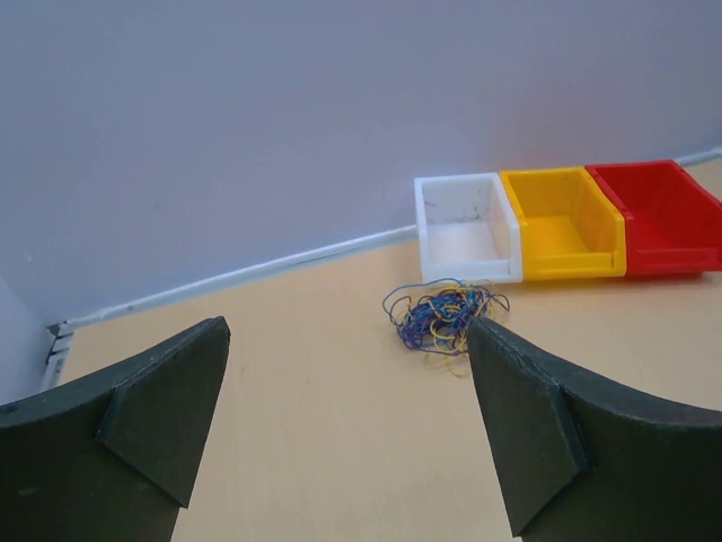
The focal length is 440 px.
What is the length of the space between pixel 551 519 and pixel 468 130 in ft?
2.000

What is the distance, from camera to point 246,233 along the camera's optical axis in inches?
24.79

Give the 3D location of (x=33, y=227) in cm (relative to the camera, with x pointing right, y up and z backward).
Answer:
(-41.0, 6.2, -54.0)

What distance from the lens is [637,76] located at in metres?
0.653

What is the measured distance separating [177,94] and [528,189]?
1.575 ft

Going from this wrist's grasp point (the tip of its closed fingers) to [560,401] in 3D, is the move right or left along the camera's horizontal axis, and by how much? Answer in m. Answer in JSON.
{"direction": "right", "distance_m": 0.043}

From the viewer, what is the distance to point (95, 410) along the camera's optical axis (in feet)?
0.256

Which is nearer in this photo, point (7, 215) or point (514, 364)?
point (514, 364)

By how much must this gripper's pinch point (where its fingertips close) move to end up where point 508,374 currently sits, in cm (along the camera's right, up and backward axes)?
(4.3, -0.9, 3.7)

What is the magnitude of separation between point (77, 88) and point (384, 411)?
1.540ft

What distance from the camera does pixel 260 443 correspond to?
434mm

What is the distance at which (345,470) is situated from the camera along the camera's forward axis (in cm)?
40.4

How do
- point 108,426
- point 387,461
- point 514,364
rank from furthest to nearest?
point 387,461 → point 514,364 → point 108,426

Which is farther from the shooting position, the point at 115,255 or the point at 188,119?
the point at 115,255

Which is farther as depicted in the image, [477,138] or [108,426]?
[477,138]

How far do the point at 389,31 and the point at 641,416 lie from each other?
0.551 m

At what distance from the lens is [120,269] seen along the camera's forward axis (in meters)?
0.608

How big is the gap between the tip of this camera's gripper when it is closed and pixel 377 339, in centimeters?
37.8

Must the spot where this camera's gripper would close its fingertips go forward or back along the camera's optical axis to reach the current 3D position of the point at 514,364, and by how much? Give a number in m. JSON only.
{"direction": "back", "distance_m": 0.043}

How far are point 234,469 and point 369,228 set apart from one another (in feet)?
1.293

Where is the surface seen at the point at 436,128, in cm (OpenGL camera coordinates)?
(10.0, 20.8, -61.3)

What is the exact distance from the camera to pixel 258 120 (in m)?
0.540

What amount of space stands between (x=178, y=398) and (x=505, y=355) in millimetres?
84

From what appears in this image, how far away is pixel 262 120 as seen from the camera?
21.31 inches

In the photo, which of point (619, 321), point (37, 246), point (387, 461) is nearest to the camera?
point (387, 461)

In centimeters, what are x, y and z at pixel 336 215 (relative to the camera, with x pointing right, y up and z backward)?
(-4.1, 9.2, -65.3)

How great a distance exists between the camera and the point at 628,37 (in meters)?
0.610
